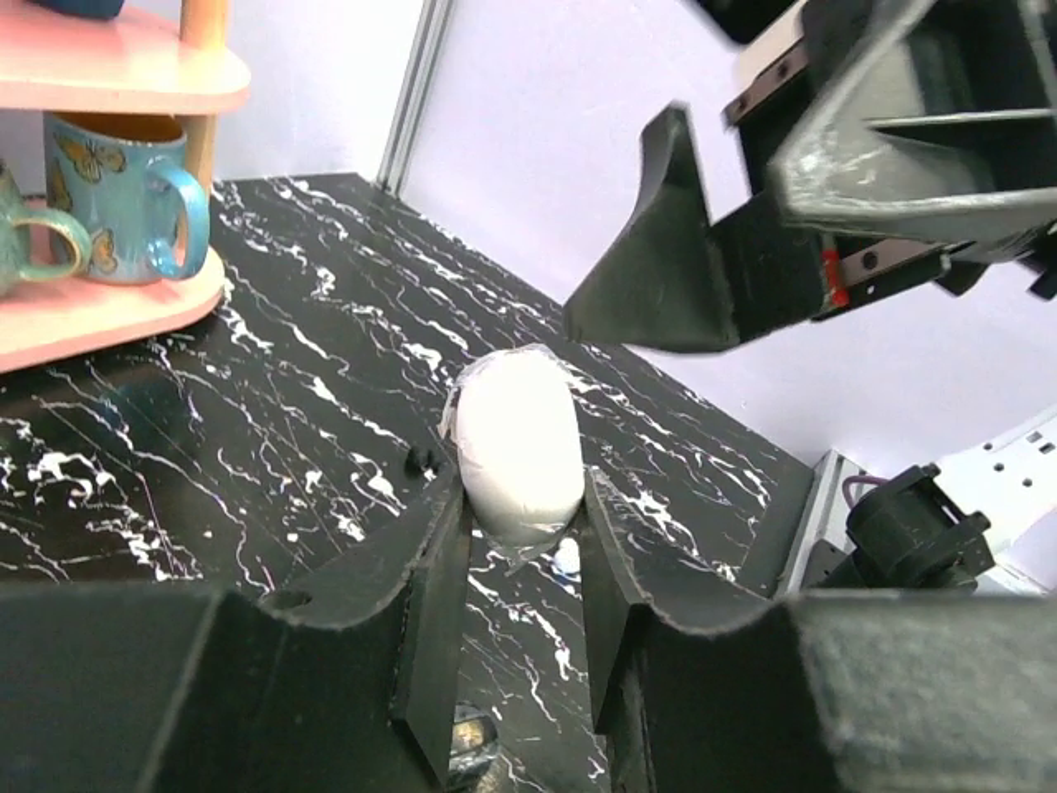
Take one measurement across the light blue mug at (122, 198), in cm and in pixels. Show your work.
Real size: about 11.1 cm
Endpoints: (48, 198), (207, 198)
Apparent size = 207 - 48 = 159 px
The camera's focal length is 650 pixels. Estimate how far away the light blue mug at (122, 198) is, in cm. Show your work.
Depth = focal length * real size / apparent size = 650 * 11.1 / 159 = 45.4 cm
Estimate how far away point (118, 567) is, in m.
0.348
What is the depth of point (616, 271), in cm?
21.5
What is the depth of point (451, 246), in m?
0.846
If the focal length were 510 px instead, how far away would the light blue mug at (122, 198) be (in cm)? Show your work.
Depth = focal length * real size / apparent size = 510 * 11.1 / 159 = 35.6 cm
